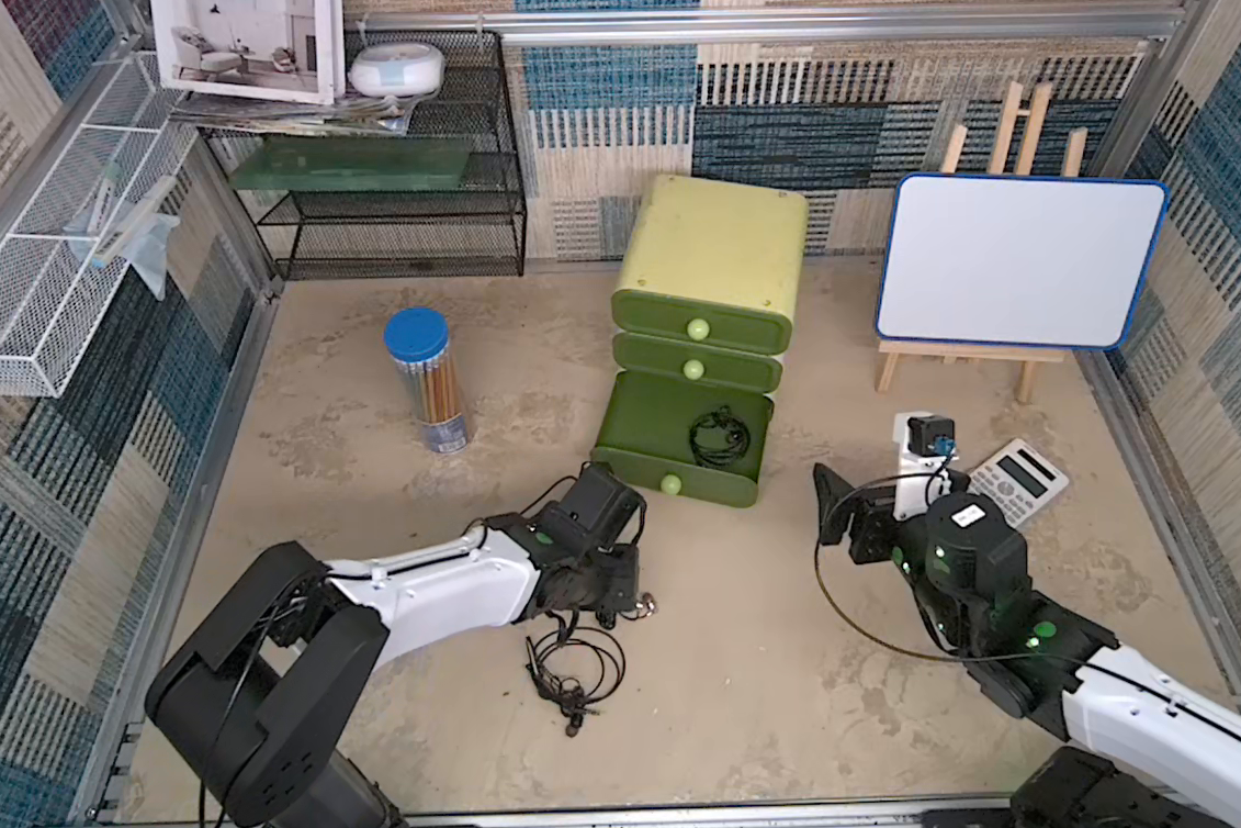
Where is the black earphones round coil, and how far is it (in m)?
(717, 436), 1.033 m
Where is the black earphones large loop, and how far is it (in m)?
(695, 428), 1.035 m
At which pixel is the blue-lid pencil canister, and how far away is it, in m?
(417, 339), 0.887 m
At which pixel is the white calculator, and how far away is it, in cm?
(1023, 483), 98.2 cm
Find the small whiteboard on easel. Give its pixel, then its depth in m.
(979, 266), 0.996 m
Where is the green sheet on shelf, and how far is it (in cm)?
(269, 167), 102.2 cm
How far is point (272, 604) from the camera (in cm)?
47.6
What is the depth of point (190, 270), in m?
1.084
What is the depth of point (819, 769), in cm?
80.6
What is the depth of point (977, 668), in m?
0.627
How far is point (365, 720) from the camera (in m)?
0.842
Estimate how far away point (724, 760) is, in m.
0.816
